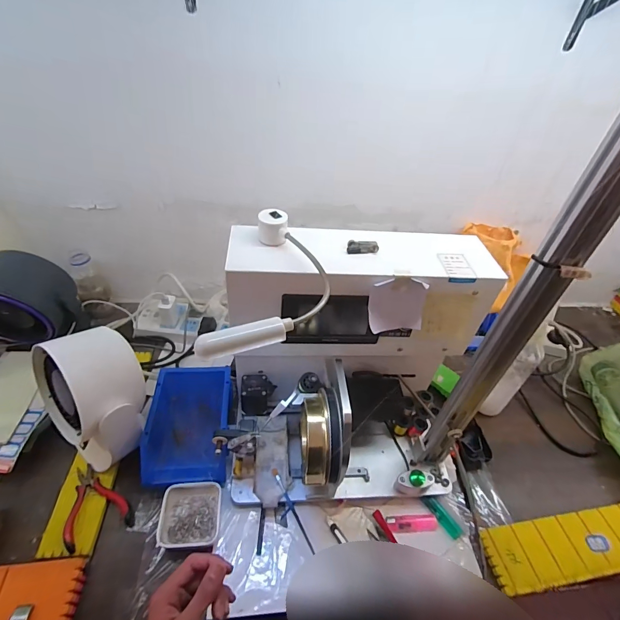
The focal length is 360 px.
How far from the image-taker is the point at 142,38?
0.581 metres

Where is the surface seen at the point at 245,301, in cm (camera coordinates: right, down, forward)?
(-8.0, -1.1, 44.4)

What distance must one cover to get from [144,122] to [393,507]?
0.801 m

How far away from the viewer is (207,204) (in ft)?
2.481

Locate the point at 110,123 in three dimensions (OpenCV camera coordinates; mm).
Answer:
(-374, -350, 668)

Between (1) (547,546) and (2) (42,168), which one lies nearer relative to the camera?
(1) (547,546)

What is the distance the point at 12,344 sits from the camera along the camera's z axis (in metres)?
0.754

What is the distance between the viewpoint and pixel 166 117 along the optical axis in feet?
2.189

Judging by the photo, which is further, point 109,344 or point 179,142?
point 179,142

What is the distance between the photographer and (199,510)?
0.526m

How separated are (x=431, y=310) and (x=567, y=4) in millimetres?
535

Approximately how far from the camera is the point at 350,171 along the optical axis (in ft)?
2.334

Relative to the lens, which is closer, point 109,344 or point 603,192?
point 603,192

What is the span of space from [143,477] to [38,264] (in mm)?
425

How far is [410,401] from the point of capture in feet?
2.148

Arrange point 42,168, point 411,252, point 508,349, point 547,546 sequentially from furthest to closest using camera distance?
point 42,168 > point 547,546 > point 411,252 > point 508,349

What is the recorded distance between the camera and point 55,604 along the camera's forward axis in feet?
1.416

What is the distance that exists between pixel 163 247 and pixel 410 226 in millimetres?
555

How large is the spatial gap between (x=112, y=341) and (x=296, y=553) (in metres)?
0.410

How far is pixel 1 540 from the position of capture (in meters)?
0.499

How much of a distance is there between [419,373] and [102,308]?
70.7 centimetres

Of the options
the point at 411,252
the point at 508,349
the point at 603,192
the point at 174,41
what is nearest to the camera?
the point at 603,192

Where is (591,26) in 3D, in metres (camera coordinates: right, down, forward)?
(0.440, -0.444, 0.557)
